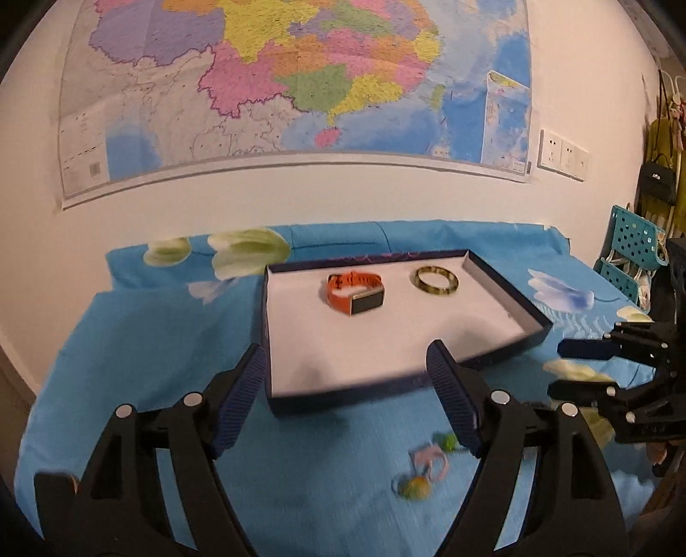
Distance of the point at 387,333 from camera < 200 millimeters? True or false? False.
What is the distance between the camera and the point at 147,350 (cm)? 20.8 centimeters.
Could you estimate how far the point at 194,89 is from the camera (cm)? 24.9 centimeters.
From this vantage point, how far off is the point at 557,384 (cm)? 12.2 centimeters.
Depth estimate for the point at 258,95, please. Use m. 0.281 meters.
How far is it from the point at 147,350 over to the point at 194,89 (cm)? 33.6 centimeters.
